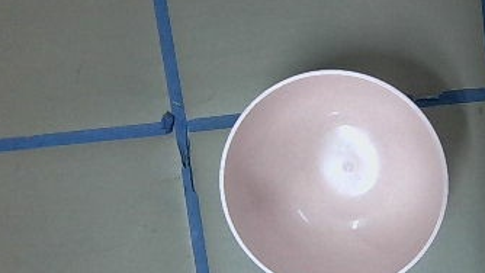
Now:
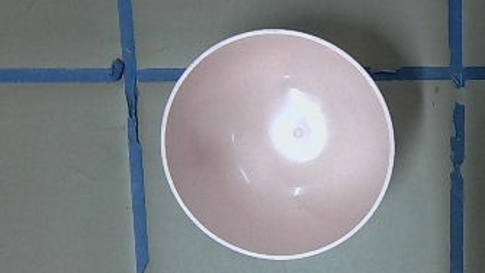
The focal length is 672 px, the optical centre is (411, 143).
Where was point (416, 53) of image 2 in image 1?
[456, 76]
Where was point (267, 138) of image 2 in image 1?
[320, 176]
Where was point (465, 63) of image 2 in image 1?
out of view
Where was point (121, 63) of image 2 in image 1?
[171, 115]
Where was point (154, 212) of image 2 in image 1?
[215, 258]
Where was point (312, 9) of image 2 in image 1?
[351, 45]
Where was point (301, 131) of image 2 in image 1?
[352, 165]
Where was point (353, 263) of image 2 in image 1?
out of view
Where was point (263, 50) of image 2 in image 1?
[309, 90]
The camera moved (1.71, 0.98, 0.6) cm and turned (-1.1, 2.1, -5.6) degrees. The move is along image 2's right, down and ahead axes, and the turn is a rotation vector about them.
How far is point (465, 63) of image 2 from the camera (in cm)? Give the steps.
In image 1: out of view, so can't triangulate
Depth by eye ~ 48.7 cm
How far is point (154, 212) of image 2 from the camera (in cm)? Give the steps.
In image 1: (215, 258)
Lens distortion: small
With the camera's turn undone = (215, 258) rotated by (1.1, -2.1, 5.6) degrees = (179, 225)
Disparity in x = 179 - 154 = 25 px
Pixels from centre = 179 - 411 = -232 px
Depth = (focal length * move right - pixels from centre * move ahead) / disparity = (672 * 1.71 - (-232) * 0.6) / 25 = (1149.12 - (-139.2)) / 25 = 1288.32 / 25 = 51.5 cm
